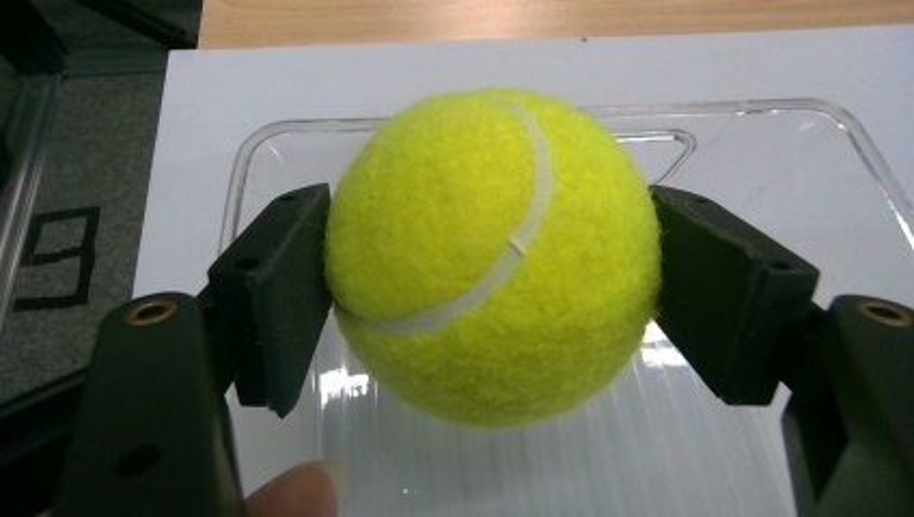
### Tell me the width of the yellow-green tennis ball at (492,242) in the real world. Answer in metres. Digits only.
0.066

